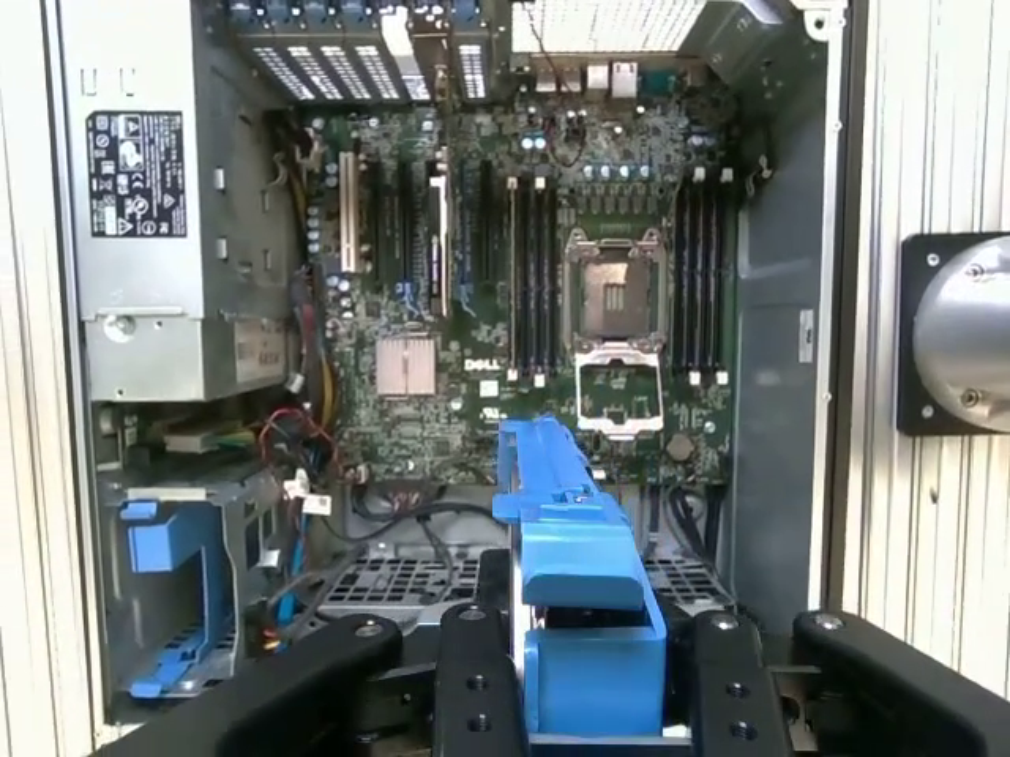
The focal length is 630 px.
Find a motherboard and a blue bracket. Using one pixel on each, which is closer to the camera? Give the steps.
Motherboard: at (524, 261), depth ≈ 46.8 cm
Blue bracket: at (591, 678), depth ≈ 10.1 cm
Compare the depths: 10.1 < 46.8
Closer to the camera: blue bracket
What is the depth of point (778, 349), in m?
0.406
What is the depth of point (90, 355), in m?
0.332
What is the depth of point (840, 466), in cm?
33.4
